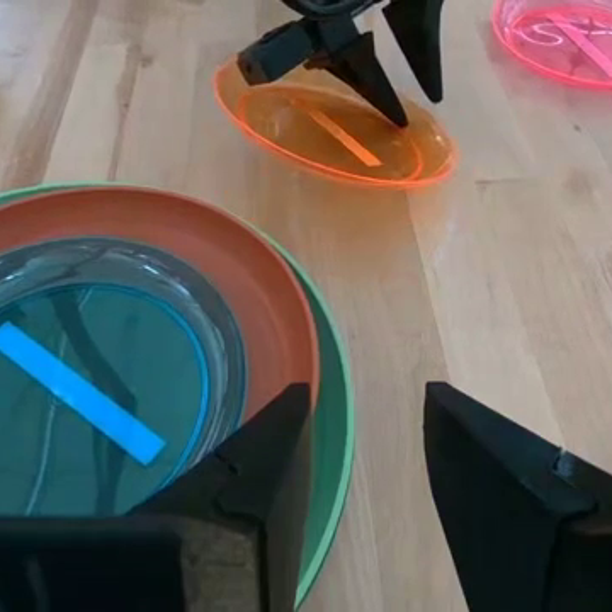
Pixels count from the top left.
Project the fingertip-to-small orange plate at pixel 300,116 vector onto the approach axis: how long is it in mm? 306
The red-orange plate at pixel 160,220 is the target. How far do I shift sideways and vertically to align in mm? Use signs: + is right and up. [-83, 3]
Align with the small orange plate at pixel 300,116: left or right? left
